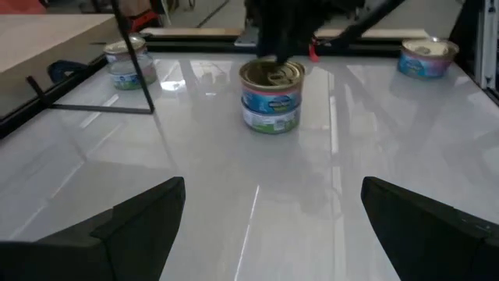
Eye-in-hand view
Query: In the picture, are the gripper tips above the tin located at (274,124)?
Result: No.
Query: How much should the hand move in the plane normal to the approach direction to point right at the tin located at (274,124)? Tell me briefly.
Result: Go 2.0 centimetres right and 3.7 centimetres down.
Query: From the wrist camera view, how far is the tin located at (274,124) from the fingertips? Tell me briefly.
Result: Around 23.4 centimetres, I'd say.
